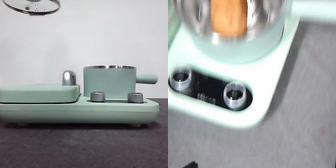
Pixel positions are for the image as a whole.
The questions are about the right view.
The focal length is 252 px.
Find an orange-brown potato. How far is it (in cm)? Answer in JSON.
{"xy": [228, 6], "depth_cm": 33.6}
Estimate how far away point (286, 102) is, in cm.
44.2
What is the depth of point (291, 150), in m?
0.417
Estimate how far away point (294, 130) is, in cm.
42.8
